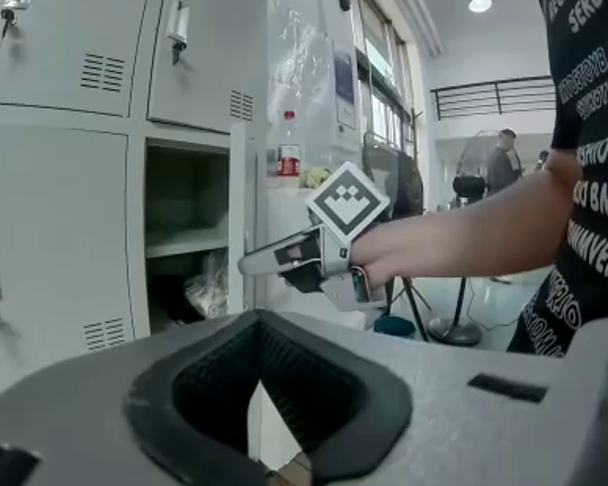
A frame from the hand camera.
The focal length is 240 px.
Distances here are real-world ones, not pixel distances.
The distance from pixel (434,234) to pixel (414,334) is 128 centimeters.
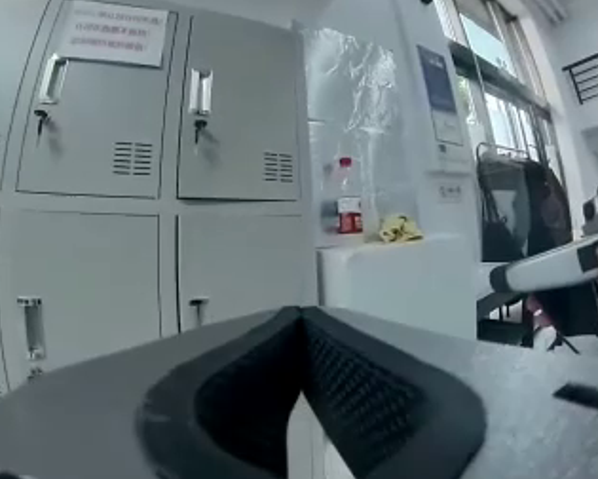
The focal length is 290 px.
The distance from pixel (456,249) to pixel (524,2) is 585 centimeters.
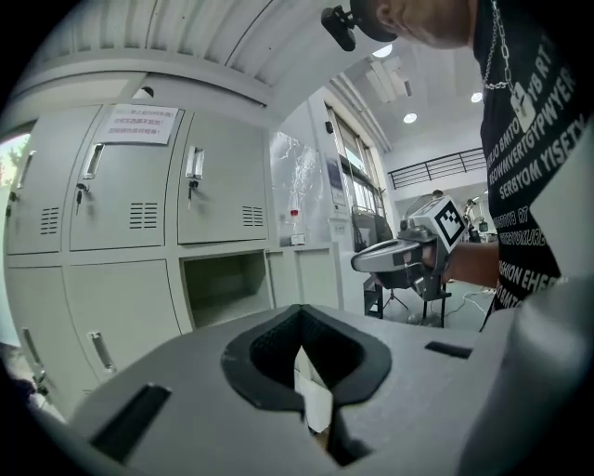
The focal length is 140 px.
The distance from pixel (233,187) to pixel (319,323) is 42 centimeters.
